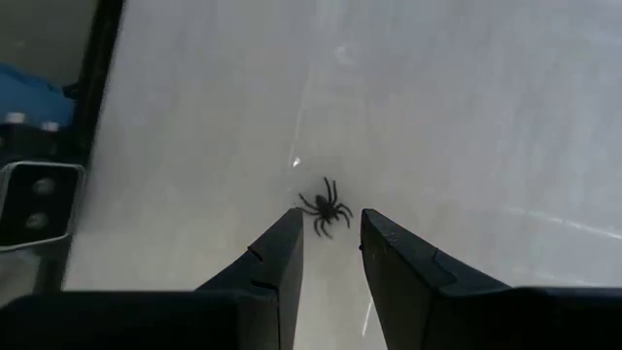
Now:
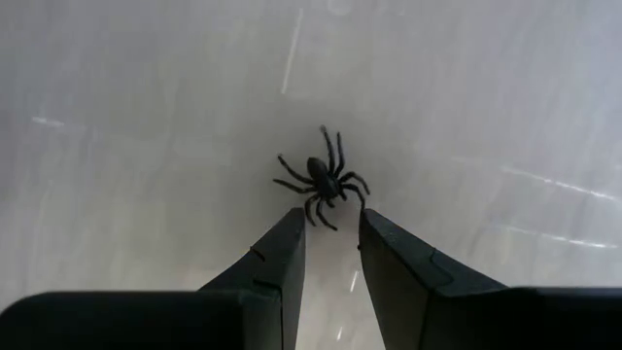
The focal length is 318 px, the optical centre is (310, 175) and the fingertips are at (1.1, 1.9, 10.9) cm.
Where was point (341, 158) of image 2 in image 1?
[335, 195]
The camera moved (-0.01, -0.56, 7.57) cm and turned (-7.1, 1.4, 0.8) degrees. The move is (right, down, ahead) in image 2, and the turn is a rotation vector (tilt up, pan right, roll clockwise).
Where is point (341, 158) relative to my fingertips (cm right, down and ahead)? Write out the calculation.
In image 1: (335, 195)
Lens distortion: small, but the shift is too small to rely on once the turn is undone
Estimated depth ≈ 10.9 cm
Right of the camera = (x - centre x) · depth / focal length = (341 - 310) · 10.9 / 318 = 1.1 cm
Down from the camera = (y - centre y) · depth / focal length = (158 - 175) · 10.9 / 318 = -0.6 cm
Offset = (right, down, depth) - fingertips = (1.1, -0.6, 10.9) - (1.1, 1.9, 10.9) = (0.0, -2.5, 0.0) cm
Between the fingers? no
